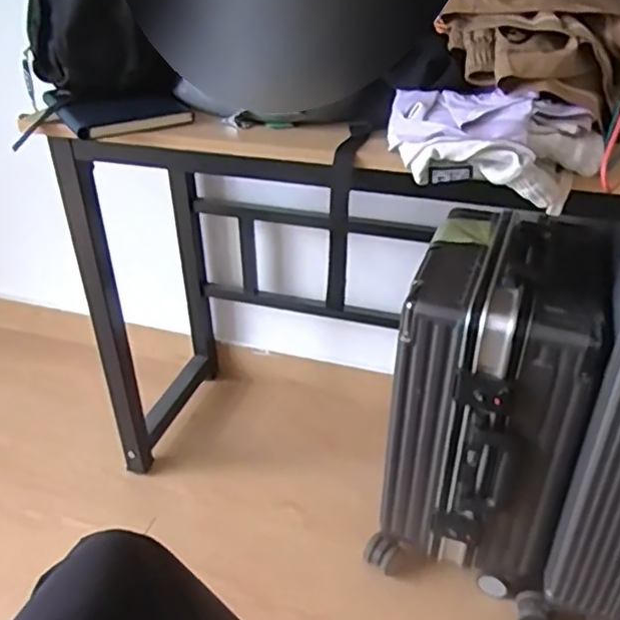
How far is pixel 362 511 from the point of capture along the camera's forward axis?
1157 mm

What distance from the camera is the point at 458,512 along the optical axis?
3.122 ft

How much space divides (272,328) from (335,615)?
23.10 inches

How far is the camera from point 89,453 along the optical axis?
129.8cm

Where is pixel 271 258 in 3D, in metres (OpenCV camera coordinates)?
(-0.077, -0.104, 1.286)

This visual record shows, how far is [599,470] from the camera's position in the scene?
81.6cm

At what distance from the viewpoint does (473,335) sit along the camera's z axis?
0.79 m

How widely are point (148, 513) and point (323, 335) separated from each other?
19.92 inches

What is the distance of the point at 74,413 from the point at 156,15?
2.898 feet

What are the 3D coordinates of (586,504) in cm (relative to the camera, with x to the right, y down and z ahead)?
(36.8, 25.9, 85.2)

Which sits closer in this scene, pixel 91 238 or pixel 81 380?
pixel 91 238

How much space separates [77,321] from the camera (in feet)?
5.21

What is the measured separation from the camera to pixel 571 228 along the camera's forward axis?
101.2 cm

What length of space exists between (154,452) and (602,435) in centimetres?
84.0

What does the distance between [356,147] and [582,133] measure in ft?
0.83

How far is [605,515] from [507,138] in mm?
527

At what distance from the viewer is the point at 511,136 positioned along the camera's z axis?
64.0 centimetres

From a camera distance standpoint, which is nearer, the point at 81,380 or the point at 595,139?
the point at 595,139

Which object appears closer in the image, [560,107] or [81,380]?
[560,107]

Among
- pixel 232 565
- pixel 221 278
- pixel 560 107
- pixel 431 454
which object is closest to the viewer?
pixel 560 107

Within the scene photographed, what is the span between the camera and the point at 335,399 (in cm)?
144.8

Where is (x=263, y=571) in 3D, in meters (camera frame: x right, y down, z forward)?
(-0.081, 0.457, 1.110)

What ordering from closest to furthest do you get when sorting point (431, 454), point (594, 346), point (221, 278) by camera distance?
point (594, 346)
point (431, 454)
point (221, 278)
